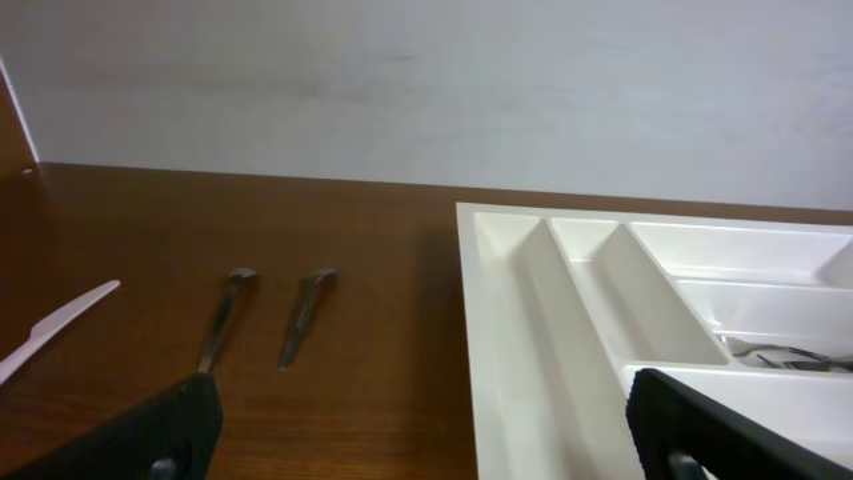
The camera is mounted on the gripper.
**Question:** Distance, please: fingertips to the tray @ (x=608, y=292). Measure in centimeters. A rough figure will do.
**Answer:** 38 cm in a straight line.

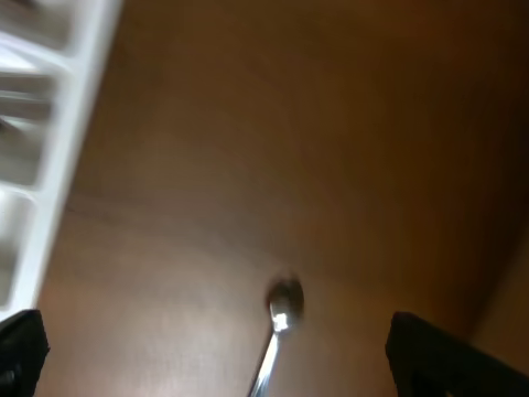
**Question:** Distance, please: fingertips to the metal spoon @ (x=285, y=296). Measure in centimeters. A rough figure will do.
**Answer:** 34 cm in a straight line.

